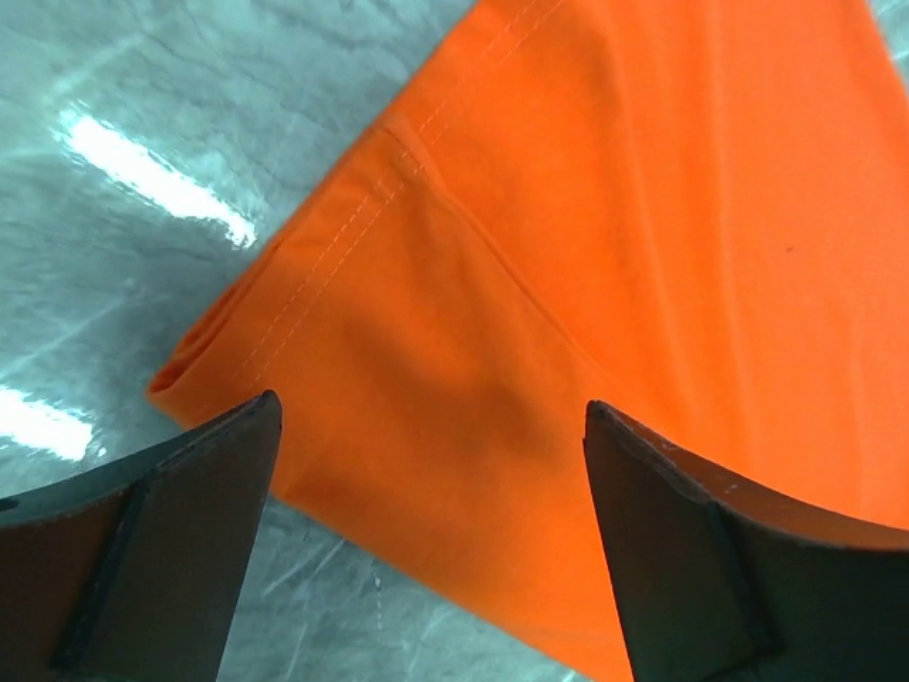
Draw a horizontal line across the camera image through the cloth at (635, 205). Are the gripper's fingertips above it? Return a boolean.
false
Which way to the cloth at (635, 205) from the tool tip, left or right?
right
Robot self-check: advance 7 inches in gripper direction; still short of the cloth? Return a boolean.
false
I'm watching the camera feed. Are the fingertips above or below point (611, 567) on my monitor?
above
